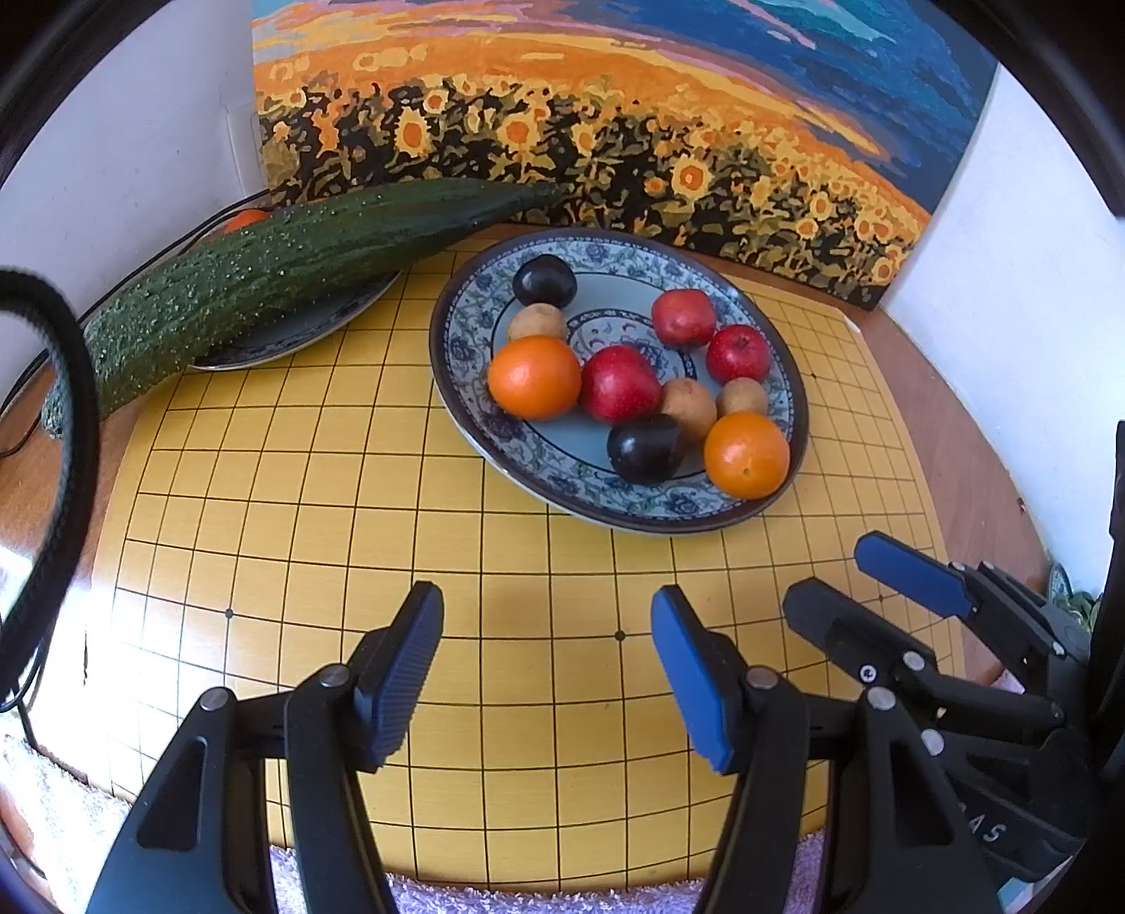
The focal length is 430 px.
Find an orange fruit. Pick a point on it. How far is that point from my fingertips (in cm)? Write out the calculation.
Where the fingertips would meet: at (543, 591), depth ~ 13.1 cm
Orange fruit: at (536, 372), depth ~ 14.1 cm
Ahead = object depth - fingertip depth = 14.1 - 13.1 = 1.0 cm
Right of the fingertips ~ -0.2 cm
Down from the fingertips ~ -7.0 cm
Distance = sqrt(ahead**2 + right**2 + down**2) = sqrt(1.0**2 + (-0.2)**2 + (-7.0)**2) = 7.1 cm
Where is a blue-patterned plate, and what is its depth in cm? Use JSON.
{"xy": [560, 461], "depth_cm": 15.6}
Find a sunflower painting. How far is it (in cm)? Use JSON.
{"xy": [712, 153], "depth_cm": 19.4}
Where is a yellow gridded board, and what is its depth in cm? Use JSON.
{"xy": [283, 499], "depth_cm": 14.3}
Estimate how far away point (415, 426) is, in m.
0.16
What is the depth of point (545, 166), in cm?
20.9
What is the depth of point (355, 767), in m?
0.06
